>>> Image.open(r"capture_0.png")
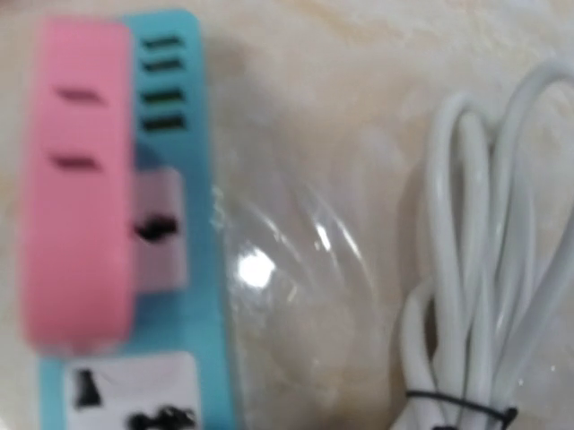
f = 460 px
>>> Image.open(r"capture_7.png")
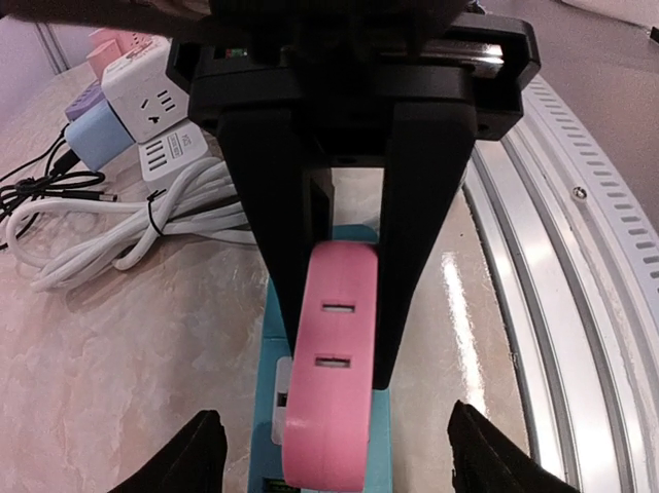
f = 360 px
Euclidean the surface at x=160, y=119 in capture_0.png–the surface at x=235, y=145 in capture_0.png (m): 0.044
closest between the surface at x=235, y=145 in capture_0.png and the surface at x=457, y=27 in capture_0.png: surface at x=235, y=145 in capture_0.png
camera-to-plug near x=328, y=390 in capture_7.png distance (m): 0.068
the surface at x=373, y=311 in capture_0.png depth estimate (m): 0.143
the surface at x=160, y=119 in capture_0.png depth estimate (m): 0.120
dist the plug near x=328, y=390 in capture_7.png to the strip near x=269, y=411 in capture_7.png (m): 0.061
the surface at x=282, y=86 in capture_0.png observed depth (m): 0.170
